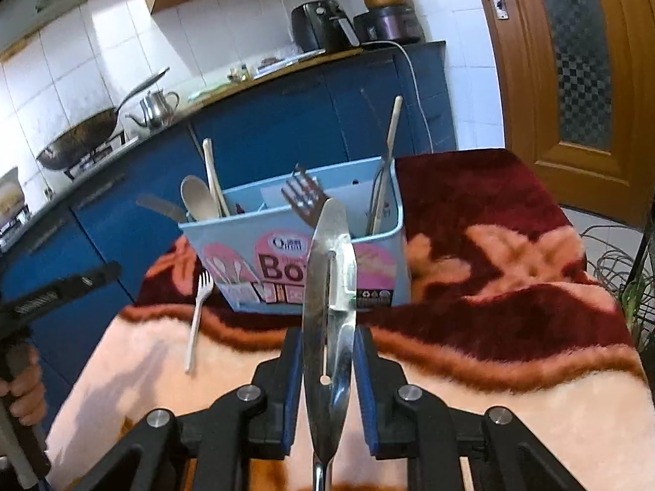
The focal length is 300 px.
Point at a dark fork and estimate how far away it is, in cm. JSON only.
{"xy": [307, 199], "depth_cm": 18.9}
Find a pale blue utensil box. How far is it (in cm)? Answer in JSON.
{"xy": [255, 252], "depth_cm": 23.7}
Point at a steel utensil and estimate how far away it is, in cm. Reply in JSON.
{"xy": [331, 270], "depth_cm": 12.9}
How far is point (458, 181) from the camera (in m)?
0.373
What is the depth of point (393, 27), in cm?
104.1
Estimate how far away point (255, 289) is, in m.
0.267
